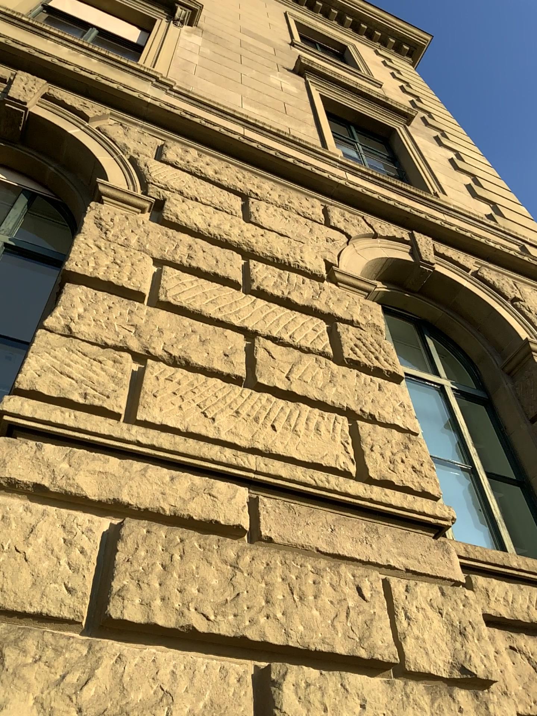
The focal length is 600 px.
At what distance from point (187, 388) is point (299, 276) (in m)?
1.85

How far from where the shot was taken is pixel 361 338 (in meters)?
4.41

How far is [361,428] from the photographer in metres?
3.62

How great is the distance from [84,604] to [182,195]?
350cm

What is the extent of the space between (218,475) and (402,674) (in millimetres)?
1183

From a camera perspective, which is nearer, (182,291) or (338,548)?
(338,548)

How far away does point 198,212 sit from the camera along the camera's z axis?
4.81m

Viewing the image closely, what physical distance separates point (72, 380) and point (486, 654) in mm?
2347

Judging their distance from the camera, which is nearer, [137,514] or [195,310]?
[137,514]

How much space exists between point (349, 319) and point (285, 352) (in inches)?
35.8

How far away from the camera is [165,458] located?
2850 mm

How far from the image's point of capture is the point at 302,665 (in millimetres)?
2377

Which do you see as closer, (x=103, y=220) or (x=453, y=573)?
(x=453, y=573)

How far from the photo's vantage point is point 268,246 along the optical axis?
16.2 feet

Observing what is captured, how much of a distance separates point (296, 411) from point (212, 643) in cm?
147

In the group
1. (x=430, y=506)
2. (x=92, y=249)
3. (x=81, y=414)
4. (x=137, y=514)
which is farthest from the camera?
(x=92, y=249)

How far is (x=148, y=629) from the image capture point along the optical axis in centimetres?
224

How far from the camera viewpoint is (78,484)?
2.54 meters

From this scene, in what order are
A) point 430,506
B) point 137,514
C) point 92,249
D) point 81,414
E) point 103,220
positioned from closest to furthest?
point 137,514 → point 81,414 → point 430,506 → point 92,249 → point 103,220

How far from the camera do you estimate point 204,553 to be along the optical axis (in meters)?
2.51

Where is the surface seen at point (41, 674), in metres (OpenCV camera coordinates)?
(-0.73, 1.04, 1.93)

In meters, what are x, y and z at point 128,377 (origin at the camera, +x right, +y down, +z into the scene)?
(-0.72, 0.14, 3.12)

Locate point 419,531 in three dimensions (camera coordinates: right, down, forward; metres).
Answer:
(0.83, 0.99, 3.27)
